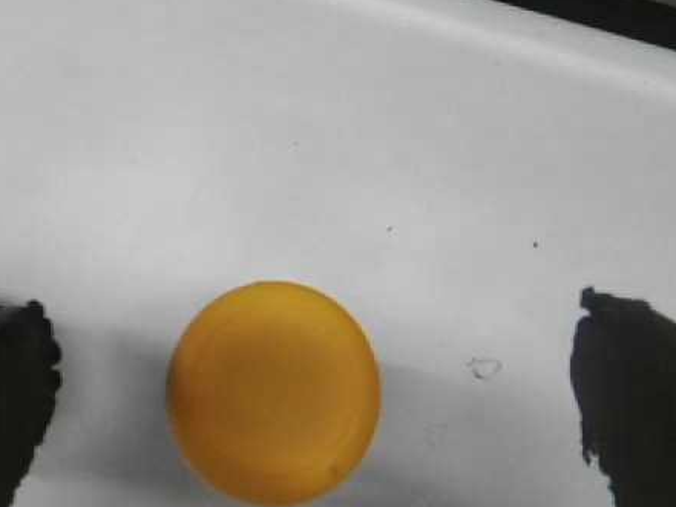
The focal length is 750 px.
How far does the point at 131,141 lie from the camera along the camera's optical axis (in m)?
0.217

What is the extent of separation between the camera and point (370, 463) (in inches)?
8.17

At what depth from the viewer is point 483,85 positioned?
237 millimetres

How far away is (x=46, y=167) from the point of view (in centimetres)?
21.1

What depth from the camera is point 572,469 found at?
0.705ft

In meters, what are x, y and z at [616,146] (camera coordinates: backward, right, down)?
(-0.239, 0.088, -0.034)

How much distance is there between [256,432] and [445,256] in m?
0.105

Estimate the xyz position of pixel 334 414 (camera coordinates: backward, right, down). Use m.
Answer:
(-0.136, -0.001, 0.028)

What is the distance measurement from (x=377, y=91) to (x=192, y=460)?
136 mm

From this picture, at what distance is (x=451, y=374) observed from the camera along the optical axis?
216mm

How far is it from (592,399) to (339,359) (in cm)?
5.0

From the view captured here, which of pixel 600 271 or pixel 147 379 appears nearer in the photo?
pixel 147 379

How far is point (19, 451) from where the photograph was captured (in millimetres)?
91

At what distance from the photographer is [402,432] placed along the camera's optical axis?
210 millimetres

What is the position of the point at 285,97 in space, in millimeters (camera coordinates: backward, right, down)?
(-227, -16, -48)

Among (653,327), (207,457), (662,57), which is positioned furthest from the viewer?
(662,57)

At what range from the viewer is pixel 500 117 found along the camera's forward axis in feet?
0.774

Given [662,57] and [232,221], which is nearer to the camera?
[232,221]

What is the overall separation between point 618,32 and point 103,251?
181 mm

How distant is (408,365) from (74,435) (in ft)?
0.297

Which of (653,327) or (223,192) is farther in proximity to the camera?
(223,192)

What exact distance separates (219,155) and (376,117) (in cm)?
5.0

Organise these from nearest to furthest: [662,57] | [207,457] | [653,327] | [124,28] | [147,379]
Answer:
1. [653,327]
2. [207,457]
3. [147,379]
4. [124,28]
5. [662,57]
